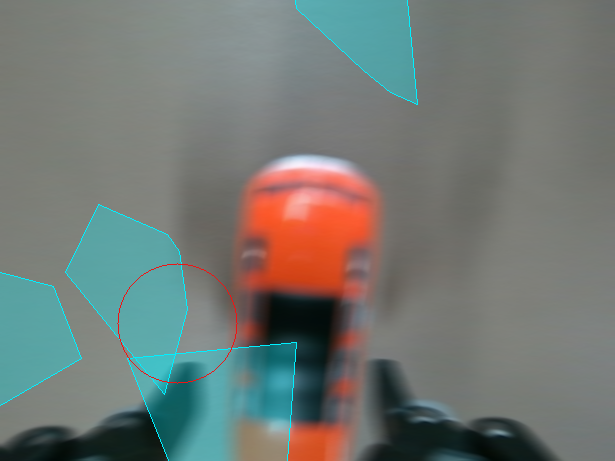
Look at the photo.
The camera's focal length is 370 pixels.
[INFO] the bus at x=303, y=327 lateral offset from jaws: 0.3 inches right
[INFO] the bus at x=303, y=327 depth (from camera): 5.5 inches
